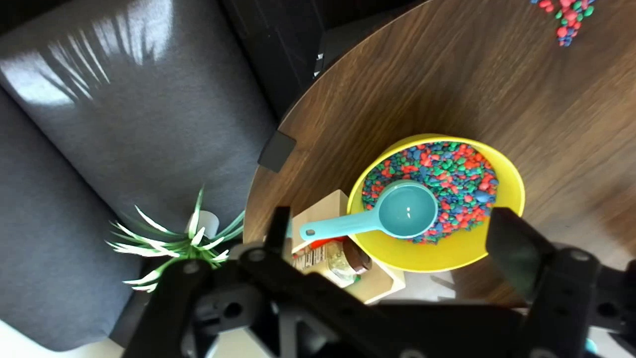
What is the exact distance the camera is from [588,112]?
0.373 meters

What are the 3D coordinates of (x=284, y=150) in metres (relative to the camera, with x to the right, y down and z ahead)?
(-0.042, -0.034, 0.417)

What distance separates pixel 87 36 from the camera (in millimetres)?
972

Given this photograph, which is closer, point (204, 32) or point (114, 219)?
point (204, 32)

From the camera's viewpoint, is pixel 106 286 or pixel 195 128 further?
pixel 106 286

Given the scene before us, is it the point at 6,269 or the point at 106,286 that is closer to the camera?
the point at 6,269

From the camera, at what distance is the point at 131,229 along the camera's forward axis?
4.431 ft

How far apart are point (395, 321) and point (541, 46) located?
35.2 centimetres

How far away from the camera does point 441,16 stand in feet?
1.076

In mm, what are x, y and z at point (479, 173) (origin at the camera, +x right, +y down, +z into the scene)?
(162, -7, 372)

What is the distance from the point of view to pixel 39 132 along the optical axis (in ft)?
3.735

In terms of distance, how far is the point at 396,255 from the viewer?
1.387 ft

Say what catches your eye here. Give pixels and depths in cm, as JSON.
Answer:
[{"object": "teal scoop", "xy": [408, 211], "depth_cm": 37.6}, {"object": "bowl", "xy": [437, 256], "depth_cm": 42.1}]

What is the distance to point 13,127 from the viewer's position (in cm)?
106.4

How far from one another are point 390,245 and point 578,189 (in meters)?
0.231

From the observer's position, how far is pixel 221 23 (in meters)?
1.121

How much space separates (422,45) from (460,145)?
0.340ft

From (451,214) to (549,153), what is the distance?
128mm
